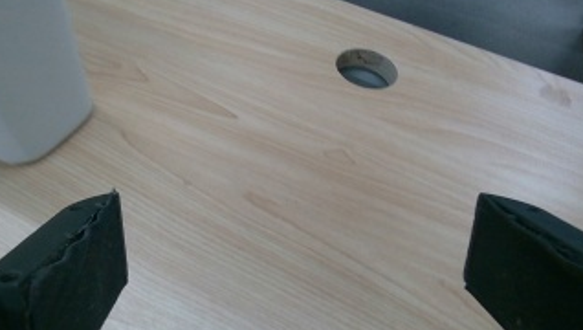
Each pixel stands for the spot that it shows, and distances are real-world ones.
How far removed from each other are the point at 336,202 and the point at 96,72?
19.2 cm

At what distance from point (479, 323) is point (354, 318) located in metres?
0.066

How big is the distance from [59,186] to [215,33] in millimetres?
176

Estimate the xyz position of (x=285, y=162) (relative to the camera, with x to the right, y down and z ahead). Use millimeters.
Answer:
(-4, -2, 254)

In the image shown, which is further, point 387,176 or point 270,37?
point 270,37

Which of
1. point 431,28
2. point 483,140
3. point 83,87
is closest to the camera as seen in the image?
point 83,87

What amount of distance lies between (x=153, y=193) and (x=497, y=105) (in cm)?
26.7

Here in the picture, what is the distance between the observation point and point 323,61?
325 mm

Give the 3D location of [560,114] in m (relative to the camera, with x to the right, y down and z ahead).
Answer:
(0.209, -0.039, 0.328)

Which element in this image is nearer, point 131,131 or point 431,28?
point 131,131

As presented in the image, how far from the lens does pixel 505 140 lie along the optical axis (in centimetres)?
30.0

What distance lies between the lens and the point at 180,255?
0.204m

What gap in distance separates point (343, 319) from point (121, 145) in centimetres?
16.5

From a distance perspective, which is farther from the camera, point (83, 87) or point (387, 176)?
point (387, 176)

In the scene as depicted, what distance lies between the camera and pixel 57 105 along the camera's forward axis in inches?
8.46

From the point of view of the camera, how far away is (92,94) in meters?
0.265

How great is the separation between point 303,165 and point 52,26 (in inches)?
6.15

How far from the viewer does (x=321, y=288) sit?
0.675ft

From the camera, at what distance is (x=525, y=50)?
1.552 meters

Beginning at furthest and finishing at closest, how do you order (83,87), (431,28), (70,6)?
1. (431,28)
2. (70,6)
3. (83,87)

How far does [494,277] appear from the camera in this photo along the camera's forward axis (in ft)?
0.285

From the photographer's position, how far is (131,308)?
0.598ft

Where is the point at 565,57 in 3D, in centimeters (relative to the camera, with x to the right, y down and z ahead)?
(100.8, -39.4, 156.4)
